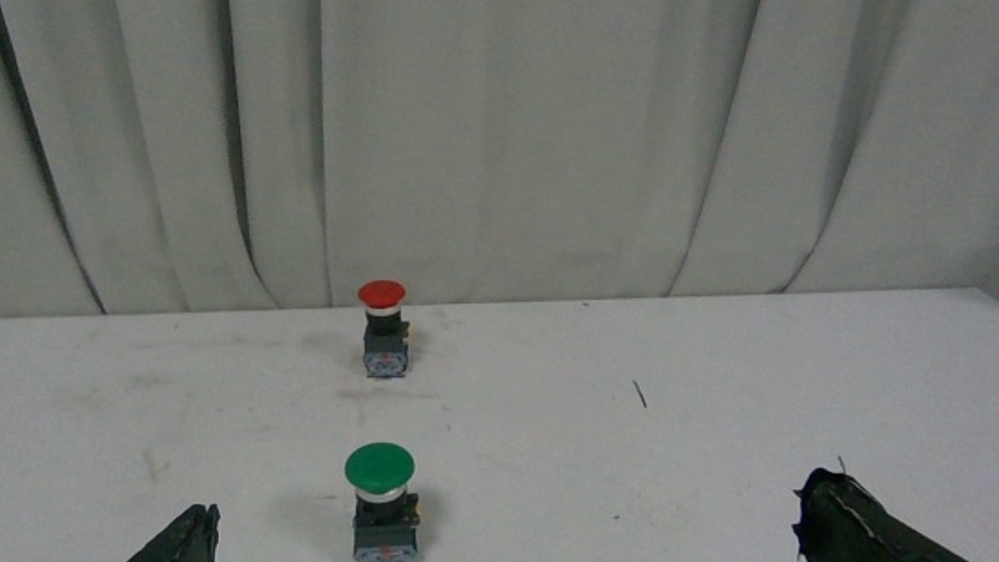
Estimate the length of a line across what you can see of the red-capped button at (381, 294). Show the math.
Physical size ≈ 3.6 cm
Edge pixels: (358, 294), (403, 294)
Size in pixels = 403 - 358 = 45 px
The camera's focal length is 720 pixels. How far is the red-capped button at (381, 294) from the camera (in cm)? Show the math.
Depth = focal length · physical size / size in pixels = 720 · 3.6 / 45 = 57.6 cm
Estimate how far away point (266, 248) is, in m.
0.665
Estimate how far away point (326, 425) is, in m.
0.554
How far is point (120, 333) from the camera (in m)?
0.686
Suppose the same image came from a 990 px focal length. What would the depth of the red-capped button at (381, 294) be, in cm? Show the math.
Depth = focal length · physical size / size in pixels = 990 · 3.6 / 45 = 79.2 cm
